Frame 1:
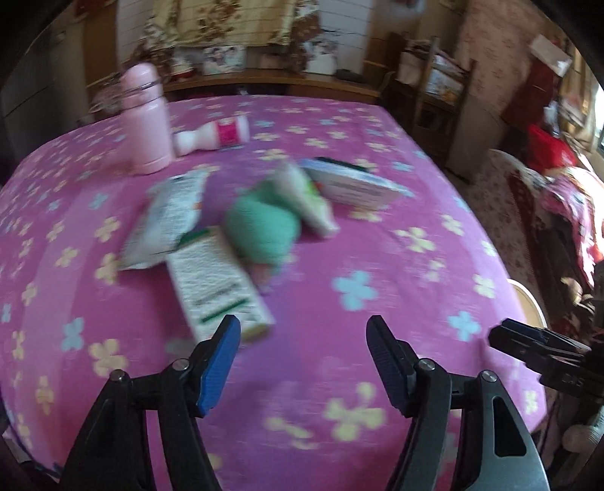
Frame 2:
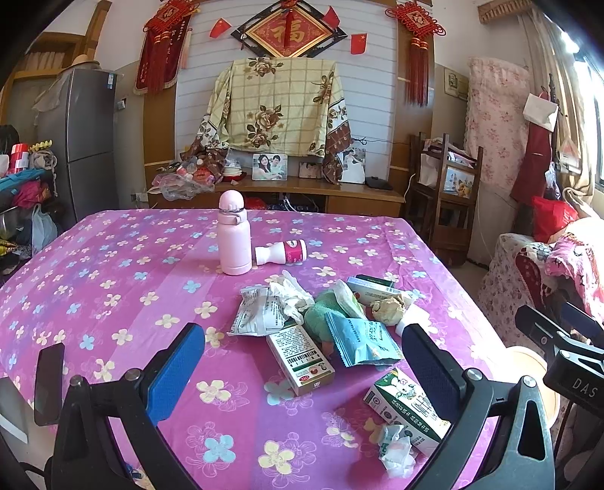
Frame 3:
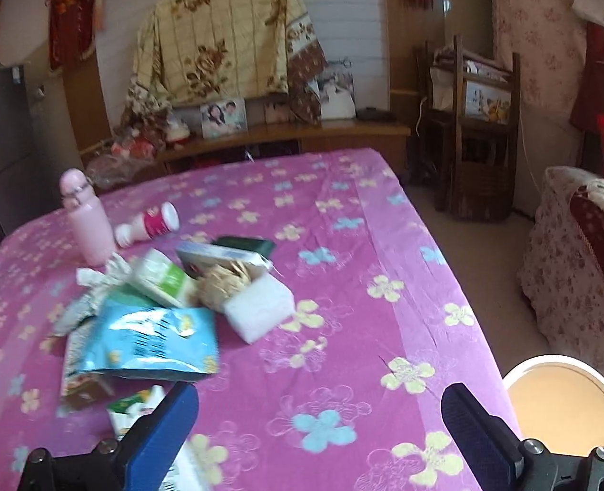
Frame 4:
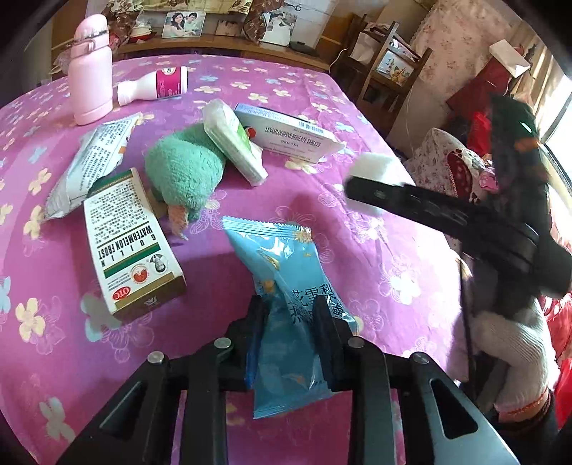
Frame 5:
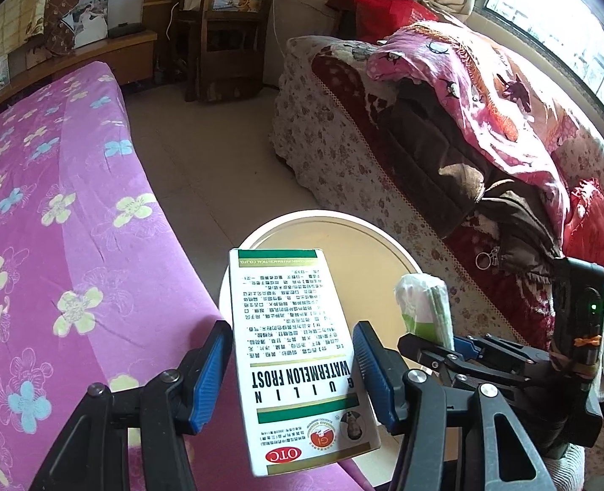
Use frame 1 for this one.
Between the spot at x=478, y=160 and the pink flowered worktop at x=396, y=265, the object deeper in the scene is the spot at x=478, y=160.
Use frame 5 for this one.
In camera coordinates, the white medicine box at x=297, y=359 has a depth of 9.4cm.
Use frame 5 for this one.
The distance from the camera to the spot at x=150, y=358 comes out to 11.9cm.
